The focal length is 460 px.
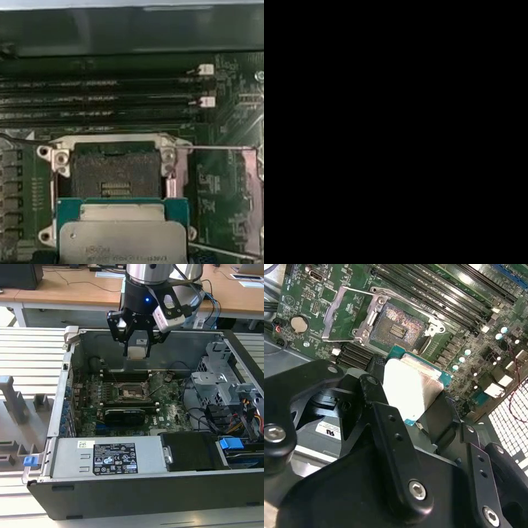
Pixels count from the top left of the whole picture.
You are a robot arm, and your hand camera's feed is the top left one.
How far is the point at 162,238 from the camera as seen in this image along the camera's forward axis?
156 mm

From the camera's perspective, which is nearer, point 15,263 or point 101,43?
point 101,43

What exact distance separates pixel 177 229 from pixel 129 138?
150 millimetres

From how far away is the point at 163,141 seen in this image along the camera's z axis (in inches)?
11.98

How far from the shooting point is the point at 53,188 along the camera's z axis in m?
0.295

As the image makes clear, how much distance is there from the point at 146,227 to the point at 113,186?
146 millimetres

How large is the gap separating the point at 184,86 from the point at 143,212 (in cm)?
15.8

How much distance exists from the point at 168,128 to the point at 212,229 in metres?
0.072

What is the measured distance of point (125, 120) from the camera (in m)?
0.304

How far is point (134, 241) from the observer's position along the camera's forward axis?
15.6 cm

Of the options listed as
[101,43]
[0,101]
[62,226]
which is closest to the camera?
[62,226]

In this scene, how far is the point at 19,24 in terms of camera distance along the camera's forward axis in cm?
22.8

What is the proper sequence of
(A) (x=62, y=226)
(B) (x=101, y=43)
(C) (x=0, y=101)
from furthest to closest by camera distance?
(C) (x=0, y=101), (B) (x=101, y=43), (A) (x=62, y=226)

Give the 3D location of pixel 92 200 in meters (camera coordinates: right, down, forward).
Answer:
(-0.014, 0.024, 0.162)

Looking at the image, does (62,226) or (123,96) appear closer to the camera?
(62,226)

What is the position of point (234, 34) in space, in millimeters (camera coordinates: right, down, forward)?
(59, -56, 265)

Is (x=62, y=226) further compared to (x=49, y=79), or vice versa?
(x=49, y=79)

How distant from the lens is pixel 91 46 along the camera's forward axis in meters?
0.284

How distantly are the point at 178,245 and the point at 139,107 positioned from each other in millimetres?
158

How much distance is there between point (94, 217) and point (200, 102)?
0.154 meters

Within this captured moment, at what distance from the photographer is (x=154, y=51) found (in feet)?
0.990

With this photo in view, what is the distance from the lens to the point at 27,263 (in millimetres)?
300

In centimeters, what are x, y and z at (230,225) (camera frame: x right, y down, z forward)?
(6.3, 6.1, 30.9)
